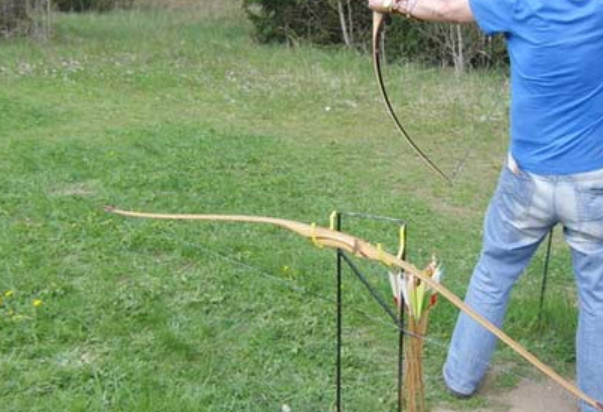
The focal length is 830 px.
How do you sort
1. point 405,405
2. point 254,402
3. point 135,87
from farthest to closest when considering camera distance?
point 135,87, point 254,402, point 405,405

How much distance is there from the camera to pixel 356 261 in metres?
4.14

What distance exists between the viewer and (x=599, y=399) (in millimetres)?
2708

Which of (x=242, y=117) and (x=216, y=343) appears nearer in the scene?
(x=216, y=343)

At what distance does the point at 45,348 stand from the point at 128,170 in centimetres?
259

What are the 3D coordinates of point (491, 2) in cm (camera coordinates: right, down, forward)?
(57, -61, 244)

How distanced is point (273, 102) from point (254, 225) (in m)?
4.30

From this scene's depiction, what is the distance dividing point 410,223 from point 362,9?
10.3m

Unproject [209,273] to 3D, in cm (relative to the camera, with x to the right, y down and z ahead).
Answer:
(-43, 31, 391)

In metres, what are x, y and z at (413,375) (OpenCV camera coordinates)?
(0.31, 0.47, 2.33)

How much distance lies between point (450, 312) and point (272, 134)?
3873 millimetres

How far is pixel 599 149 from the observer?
2464mm

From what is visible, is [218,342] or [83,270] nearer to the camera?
[218,342]

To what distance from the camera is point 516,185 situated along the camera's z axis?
8.57 ft

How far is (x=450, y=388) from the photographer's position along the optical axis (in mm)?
2961

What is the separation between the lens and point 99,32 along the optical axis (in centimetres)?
1502

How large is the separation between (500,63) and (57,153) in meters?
7.55

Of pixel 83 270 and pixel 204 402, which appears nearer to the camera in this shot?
pixel 204 402

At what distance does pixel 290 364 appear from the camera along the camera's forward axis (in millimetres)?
3087

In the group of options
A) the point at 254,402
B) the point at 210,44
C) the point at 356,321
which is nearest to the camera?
the point at 254,402

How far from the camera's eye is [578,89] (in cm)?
242

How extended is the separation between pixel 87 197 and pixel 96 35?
10.3 metres

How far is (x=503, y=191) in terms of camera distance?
2669mm
